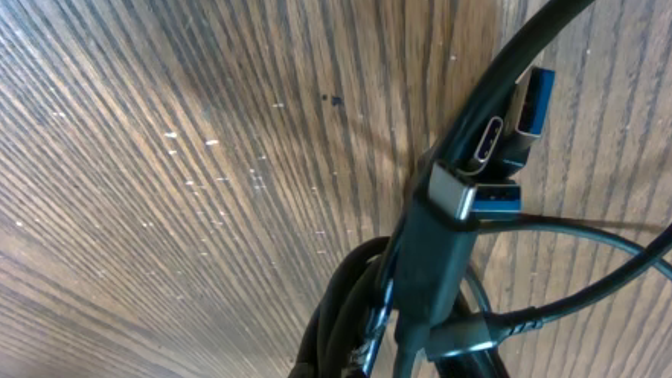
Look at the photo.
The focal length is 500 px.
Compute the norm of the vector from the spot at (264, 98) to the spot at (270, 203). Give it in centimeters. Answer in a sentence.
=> The Euclidean distance from the spot at (264, 98) to the spot at (270, 203) measures 4.3 centimeters.
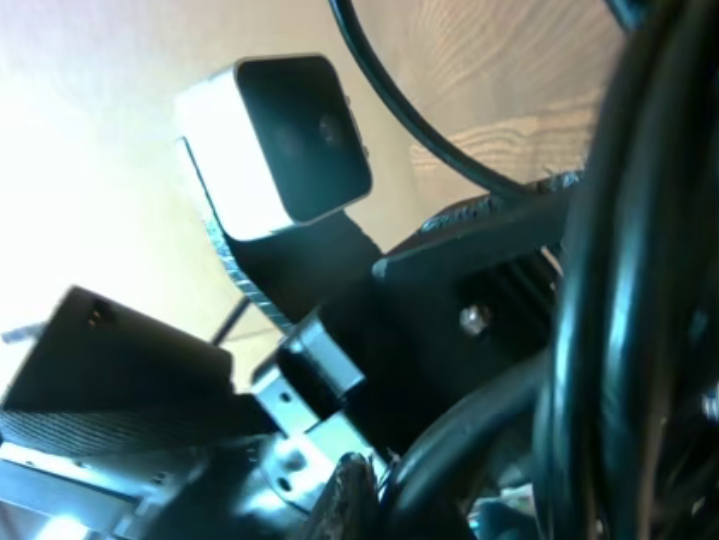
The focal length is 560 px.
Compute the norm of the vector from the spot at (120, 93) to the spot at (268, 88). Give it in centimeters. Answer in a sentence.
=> The Euclidean distance from the spot at (120, 93) to the spot at (268, 88) measures 77.4 centimeters.
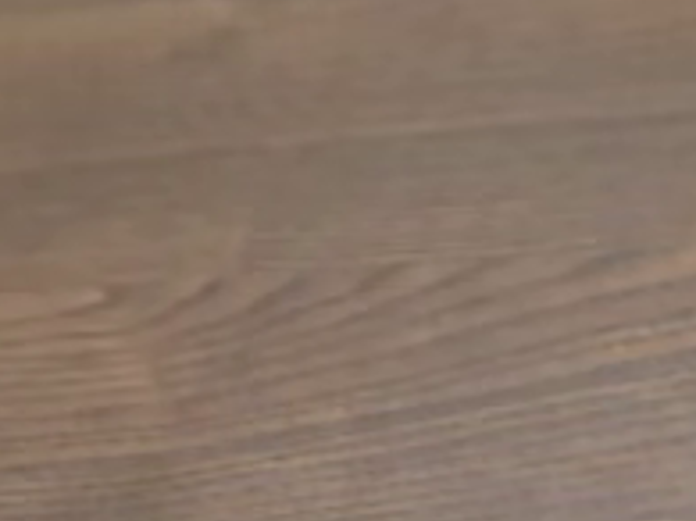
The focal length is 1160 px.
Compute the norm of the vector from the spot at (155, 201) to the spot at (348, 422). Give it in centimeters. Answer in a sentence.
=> The Euclidean distance from the spot at (155, 201) to the spot at (348, 422) measures 14.4 centimeters.
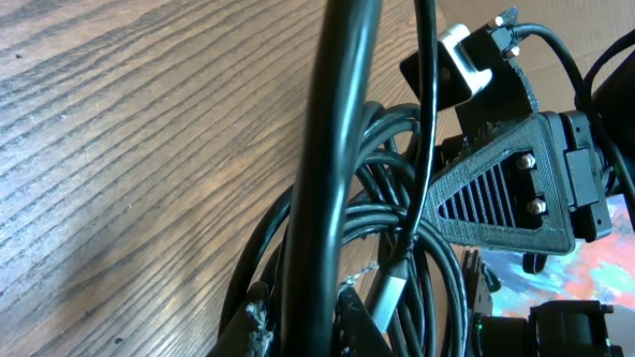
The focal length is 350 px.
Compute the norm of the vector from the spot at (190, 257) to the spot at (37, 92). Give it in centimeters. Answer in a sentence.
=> The Euclidean distance from the spot at (190, 257) to the spot at (37, 92) measures 11.0 centimeters.
